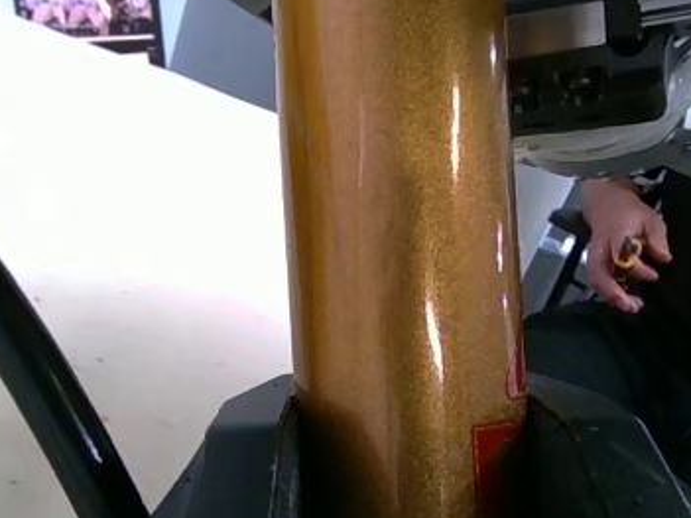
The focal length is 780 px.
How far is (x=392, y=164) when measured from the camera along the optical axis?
0.082 metres

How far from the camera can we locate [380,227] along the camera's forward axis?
0.268ft

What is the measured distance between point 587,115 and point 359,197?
6.4 cm

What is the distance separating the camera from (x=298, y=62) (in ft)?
0.288

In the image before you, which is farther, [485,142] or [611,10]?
[611,10]

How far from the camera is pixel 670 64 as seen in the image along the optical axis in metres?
0.132

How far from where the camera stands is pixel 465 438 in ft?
0.253

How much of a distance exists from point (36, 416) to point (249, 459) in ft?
0.094

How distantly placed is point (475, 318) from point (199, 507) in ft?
0.112

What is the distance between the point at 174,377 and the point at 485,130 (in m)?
0.200

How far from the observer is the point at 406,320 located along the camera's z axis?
80 mm

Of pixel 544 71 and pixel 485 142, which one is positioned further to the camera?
pixel 544 71

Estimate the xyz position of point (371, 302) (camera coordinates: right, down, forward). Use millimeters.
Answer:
(3, 5, 81)

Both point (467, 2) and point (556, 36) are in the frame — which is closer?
point (467, 2)

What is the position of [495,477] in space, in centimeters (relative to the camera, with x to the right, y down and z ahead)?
(1.5, 2.3, 7.8)

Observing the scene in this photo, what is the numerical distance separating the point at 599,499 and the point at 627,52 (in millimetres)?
83

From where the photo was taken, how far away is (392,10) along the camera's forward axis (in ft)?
0.273

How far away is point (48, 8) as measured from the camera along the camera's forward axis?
898 mm

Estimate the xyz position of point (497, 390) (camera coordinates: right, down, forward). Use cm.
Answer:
(1.6, 1.4, 8.0)

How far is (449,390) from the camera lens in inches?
3.07
